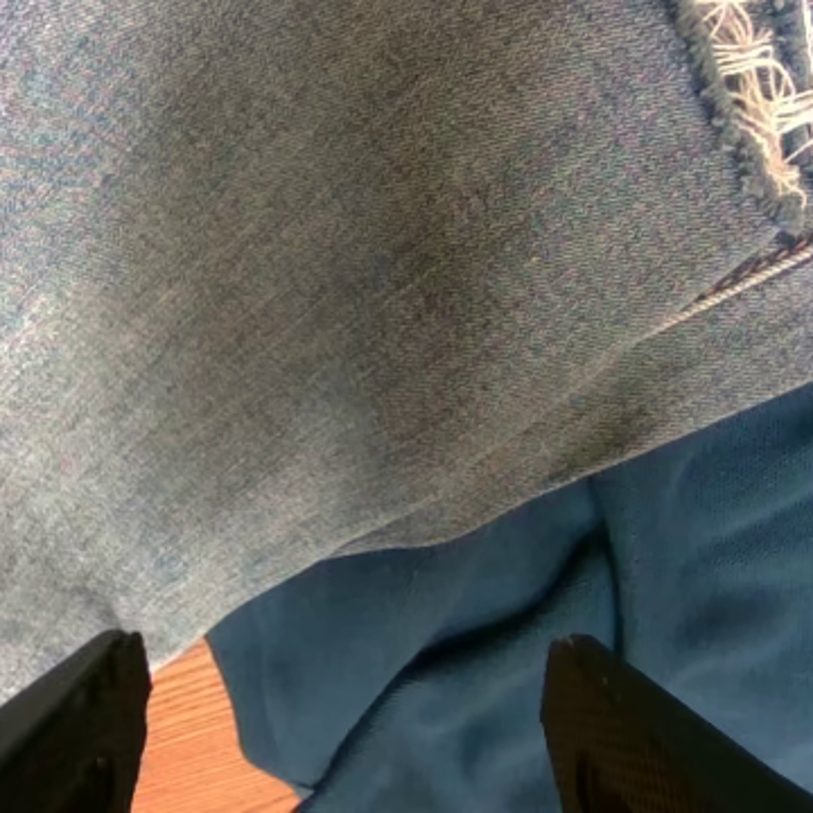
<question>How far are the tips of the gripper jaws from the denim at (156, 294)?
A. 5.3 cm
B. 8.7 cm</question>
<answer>B.</answer>
